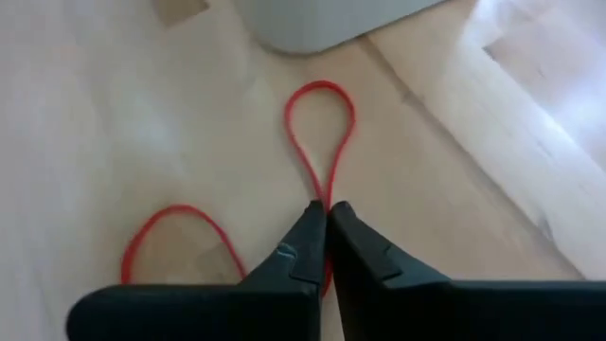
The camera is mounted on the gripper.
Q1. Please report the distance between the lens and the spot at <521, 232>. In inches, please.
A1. ~4 in

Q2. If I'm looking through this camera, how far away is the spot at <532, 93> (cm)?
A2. ~11 cm

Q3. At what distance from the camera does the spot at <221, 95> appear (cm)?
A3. ~11 cm

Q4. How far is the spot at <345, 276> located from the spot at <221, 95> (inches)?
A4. ~3 in

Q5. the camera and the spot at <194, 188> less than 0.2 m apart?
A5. yes

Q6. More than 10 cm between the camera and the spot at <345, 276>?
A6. no

